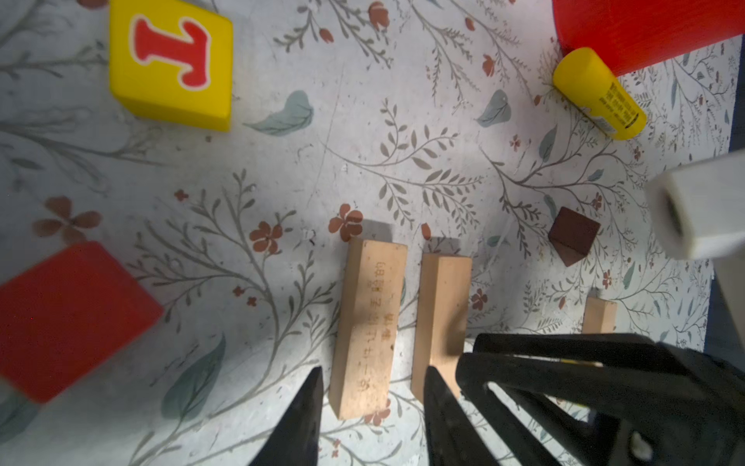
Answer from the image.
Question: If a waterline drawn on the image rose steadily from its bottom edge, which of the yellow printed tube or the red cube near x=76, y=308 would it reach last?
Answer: The yellow printed tube

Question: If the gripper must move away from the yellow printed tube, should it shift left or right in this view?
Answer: Left

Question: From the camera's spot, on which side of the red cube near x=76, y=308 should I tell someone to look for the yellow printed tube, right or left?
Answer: Right

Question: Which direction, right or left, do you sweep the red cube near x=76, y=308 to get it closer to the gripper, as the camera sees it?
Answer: Right

